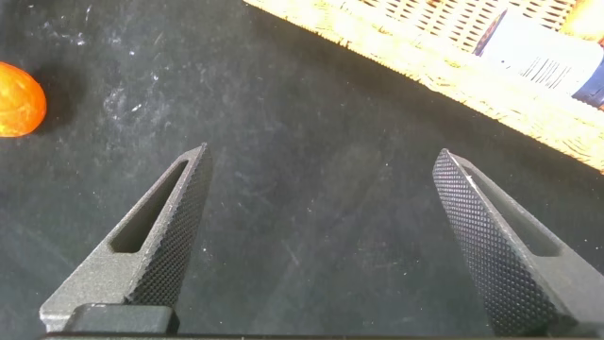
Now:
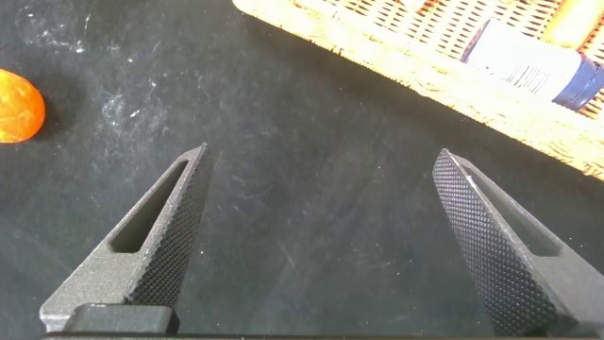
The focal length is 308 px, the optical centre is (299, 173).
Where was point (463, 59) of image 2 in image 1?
[477, 53]
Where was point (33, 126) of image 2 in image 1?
[34, 120]
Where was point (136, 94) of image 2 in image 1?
[137, 88]
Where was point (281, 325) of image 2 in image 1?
[285, 324]
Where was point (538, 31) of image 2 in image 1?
[556, 23]
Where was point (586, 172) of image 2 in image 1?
[603, 171]
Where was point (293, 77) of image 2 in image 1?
[298, 71]
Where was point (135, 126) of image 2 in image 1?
[137, 120]
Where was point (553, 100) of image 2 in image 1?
[573, 96]
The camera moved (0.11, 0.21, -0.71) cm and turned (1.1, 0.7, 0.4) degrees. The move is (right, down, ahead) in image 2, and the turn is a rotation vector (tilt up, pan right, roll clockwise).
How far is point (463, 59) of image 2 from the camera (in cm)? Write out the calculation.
Same point in image 1: (477, 53)
Lens distortion: small
Without the rotation = (477, 53) rotated by (-1.1, -0.7, -0.4) degrees = (470, 59)
Parallax in x = 470 - 463 = 7 px, too small to triangulate
Estimated depth: about 22.6 cm
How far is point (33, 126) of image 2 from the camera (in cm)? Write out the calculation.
Same point in image 1: (34, 120)
Lens distortion: small
Without the rotation = (34, 120) rotated by (-1.1, -0.7, -0.4) degrees = (28, 127)
Parallax in x = 28 - 33 = -5 px, too small to triangulate
Estimated depth: about 31.2 cm
